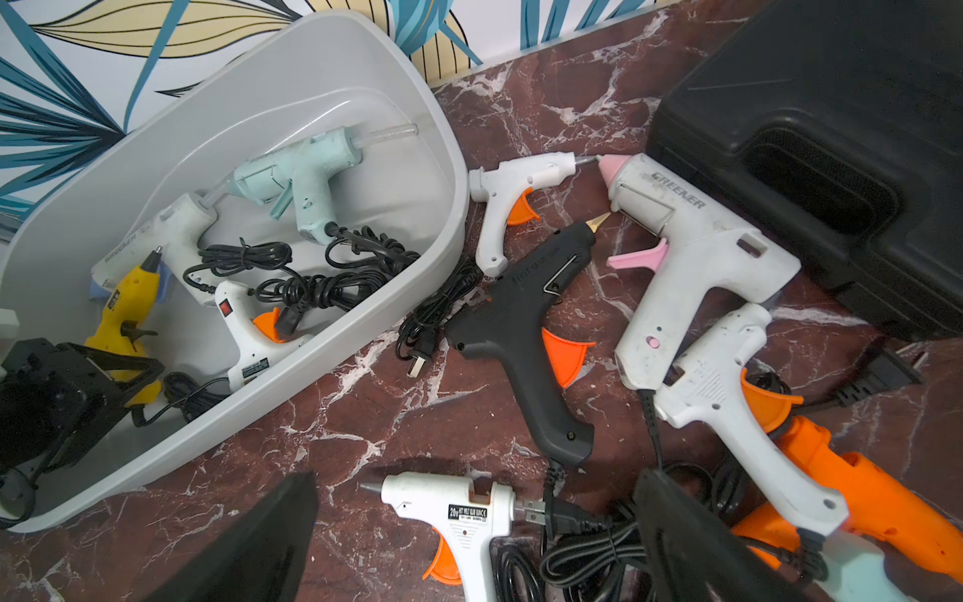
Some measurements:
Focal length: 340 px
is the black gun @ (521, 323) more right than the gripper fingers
Yep
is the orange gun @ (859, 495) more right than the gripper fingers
Yep
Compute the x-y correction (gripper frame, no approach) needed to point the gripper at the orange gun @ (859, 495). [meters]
In the gripper's frame, pointing the fingers straight at the orange gun @ (859, 495) calls for a shift of 0.232 m to the right and 0.103 m down.
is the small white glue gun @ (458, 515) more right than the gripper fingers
Nope
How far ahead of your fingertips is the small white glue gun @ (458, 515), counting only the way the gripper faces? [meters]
The small white glue gun @ (458, 515): 0.095 m.
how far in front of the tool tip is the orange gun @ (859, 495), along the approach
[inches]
2.8 in more.
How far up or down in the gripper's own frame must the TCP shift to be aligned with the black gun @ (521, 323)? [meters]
In the gripper's own frame, the vertical correction needed to align with the black gun @ (521, 323) is 0.050 m down.
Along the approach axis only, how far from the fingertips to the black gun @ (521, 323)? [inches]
Around 6.7 in to go.
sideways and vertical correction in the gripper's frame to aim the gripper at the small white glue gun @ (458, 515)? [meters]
The gripper should go 0.012 m to the left and 0.161 m down.
